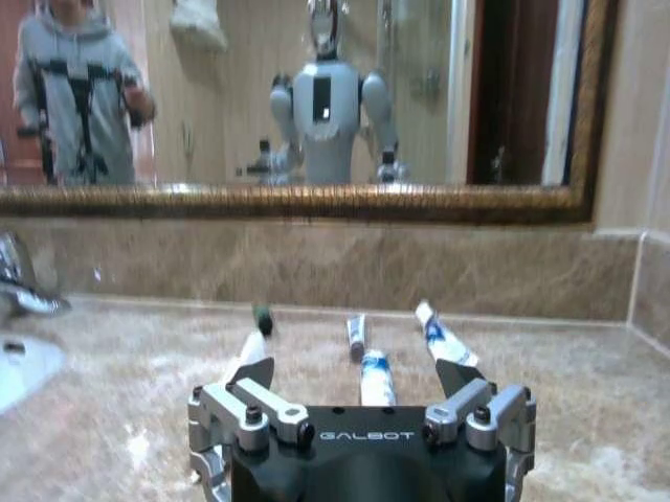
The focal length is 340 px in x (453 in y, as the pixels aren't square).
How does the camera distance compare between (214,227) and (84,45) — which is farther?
(84,45)

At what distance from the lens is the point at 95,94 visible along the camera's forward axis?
150.4cm

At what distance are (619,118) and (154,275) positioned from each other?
86.9 centimetres

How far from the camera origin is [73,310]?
67.7 cm

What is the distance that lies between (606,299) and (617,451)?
314mm

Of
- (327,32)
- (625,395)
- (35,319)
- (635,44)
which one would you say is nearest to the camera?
(625,395)

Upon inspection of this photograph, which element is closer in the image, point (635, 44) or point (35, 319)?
point (635, 44)

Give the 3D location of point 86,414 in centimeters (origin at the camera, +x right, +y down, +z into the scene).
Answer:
(-30.3, 14.1, 40.9)

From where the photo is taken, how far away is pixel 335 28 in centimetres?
129.7

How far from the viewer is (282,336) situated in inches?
22.71

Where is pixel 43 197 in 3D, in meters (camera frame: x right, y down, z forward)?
(-0.605, -0.095, 0.699)

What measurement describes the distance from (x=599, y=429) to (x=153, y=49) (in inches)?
102.01

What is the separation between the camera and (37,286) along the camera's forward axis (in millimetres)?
657

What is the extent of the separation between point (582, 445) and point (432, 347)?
0.20m

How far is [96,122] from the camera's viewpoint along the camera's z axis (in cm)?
152.1

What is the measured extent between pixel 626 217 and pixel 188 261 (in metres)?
0.80

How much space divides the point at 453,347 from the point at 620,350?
0.851ft

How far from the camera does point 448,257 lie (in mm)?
616

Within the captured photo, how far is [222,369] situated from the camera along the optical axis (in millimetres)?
489

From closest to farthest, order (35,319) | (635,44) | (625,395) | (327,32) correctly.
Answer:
(625,395) → (635,44) → (35,319) → (327,32)

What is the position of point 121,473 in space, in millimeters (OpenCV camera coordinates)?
(-212, 158, 334)

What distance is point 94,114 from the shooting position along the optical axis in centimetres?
151.2

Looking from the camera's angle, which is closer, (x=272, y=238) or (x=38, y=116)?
(x=272, y=238)
